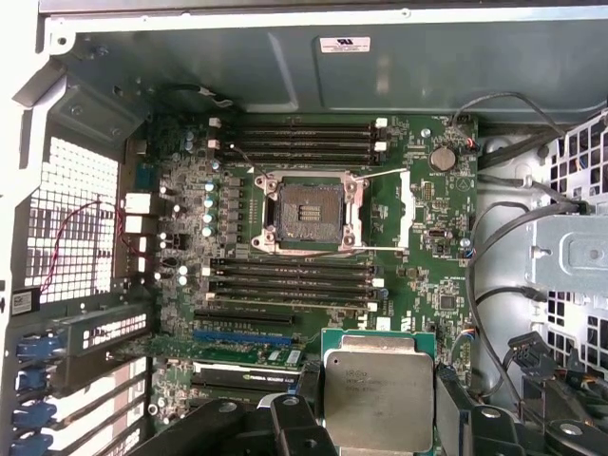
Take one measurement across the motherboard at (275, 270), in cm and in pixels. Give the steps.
Physical size ≈ 27.6 cm
Edge pixels: (154, 270), (462, 272)
Size in pixels = √((462 - 154)² + (272 - 270)²) = 308 px
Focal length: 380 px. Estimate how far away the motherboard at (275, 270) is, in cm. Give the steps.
Depth = focal length × physical size / size in pixels = 380 × 27.6 / 308 = 34.1 cm
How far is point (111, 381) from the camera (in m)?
0.294
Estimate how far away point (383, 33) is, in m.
0.217
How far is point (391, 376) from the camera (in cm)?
15.2
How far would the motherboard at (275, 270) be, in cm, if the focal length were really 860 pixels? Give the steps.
Depth = focal length × physical size / size in pixels = 860 × 27.6 / 308 = 77.1 cm
